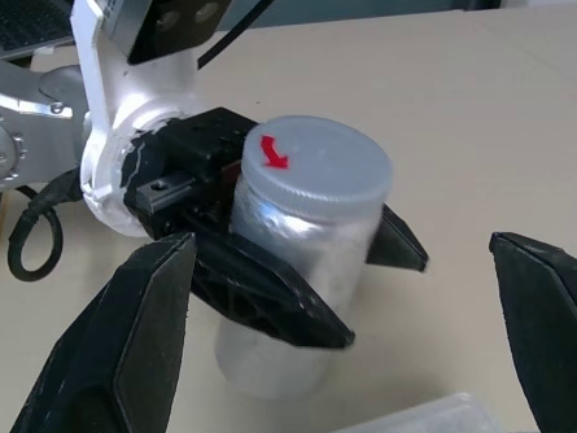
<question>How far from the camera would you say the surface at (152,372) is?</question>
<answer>roughly 90 millimetres</answer>
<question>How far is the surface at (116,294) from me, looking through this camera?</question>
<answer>roughly 92 millimetres</answer>
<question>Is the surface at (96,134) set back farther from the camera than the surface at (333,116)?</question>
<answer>no</answer>
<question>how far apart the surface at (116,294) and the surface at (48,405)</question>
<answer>roughly 23 millimetres</answer>
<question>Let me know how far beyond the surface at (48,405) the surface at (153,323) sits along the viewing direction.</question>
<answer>roughly 20 millimetres</answer>
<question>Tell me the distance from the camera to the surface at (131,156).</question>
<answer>roughly 216 millimetres</answer>
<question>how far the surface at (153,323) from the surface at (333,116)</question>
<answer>roughly 458 millimetres</answer>
